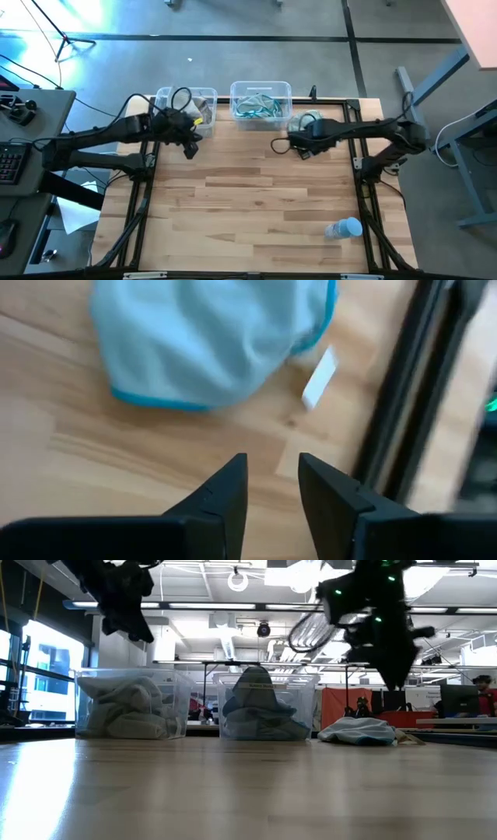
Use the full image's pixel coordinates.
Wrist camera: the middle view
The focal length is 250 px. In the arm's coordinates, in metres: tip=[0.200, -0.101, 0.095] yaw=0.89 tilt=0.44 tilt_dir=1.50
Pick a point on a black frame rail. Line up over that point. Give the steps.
Black frame rail: at (404, 396)
Spot straight below the gripper: (218, 429)
Offset right in the image ≈ 0.203 m
Offset up in the image ≈ 0.026 m
Image right, in the arm's axes = (cos(yaw), sin(yaw)) = (cos(0.89), sin(0.89)) = (0.629, 0.777)
Image up, in the arm's axes = (-sin(yaw), cos(yaw)) = (-0.777, 0.629)
Move = offset right × image right + offset up × image up = 0.203 × (0.629, 0.777) + 0.026 × (-0.777, 0.629) = (0.107, 0.174) m
New position = tip + move = (0.200, -0.101) + (0.107, 0.174) = (0.307, 0.073) m
Length of the move = √(0.107² + 0.174²) = 0.204 m
Already lined up (within 0.02 m)? 0.204 ≥ 0.02, so no
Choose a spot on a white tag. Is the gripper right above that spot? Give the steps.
White tag: at (318, 378)
Spot straight below the gripper: (218, 429)
Offset right in the image ≈ 0.098 m
Offset up in the image ≈ 0.044 m
Image right, in the arm's axes = (cos(yaw), sin(yaw)) = (cos(0.89), sin(0.89)) = (0.629, 0.777)
Image up, in the arm's axes = (-sin(yaw), cos(yaw)) = (-0.777, 0.629)
Move = offset right × image right + offset up × image up = 0.098 × (0.629, 0.777) + 0.044 × (-0.777, 0.629) = (0.027, 0.104) m
New position = tip + move = (0.200, -0.101) + (0.027, 0.104) = (0.227, 0.003) m
Length of the move = √(0.027² + 0.104²) = 0.107 m
Lined up (within 0.02 m)? 0.107 ≥ 0.02, so no
